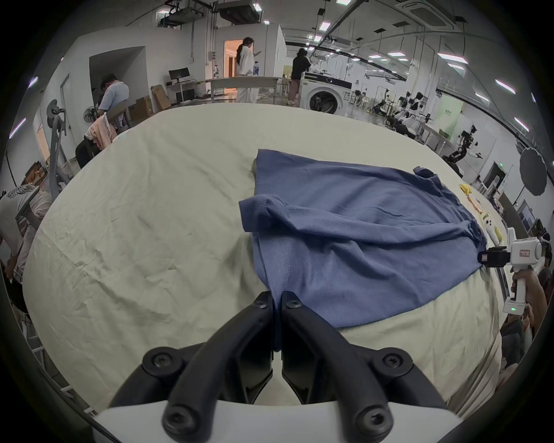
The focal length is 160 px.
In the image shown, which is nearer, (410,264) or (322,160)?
(410,264)

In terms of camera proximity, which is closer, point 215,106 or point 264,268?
point 264,268

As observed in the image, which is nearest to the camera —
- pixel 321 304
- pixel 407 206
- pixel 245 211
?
pixel 321 304

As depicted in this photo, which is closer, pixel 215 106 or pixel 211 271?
pixel 211 271

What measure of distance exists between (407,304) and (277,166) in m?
0.289

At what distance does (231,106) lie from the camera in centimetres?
64.1

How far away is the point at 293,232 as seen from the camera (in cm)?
18.3

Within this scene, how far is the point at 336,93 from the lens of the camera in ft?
4.694

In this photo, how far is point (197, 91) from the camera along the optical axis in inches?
164.60

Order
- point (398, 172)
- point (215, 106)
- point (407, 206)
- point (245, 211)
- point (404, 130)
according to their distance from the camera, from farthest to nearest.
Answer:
point (404, 130)
point (215, 106)
point (398, 172)
point (407, 206)
point (245, 211)

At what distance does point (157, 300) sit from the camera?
0.420 ft

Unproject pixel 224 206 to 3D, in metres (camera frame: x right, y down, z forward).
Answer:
(-0.073, -0.021, 0.218)

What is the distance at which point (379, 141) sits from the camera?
0.544 m

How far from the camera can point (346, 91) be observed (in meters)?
1.397

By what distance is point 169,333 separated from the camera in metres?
0.110

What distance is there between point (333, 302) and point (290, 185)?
18.0cm

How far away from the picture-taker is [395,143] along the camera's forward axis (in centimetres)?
59.3

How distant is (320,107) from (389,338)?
89.84 inches

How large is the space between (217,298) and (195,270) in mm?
39

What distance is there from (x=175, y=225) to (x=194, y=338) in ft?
0.460

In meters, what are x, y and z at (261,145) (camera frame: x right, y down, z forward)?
(-0.037, -0.175, 0.349)

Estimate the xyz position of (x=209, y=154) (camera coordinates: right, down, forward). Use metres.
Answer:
(-0.142, -0.141, 0.304)

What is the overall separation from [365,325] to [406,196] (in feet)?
0.958
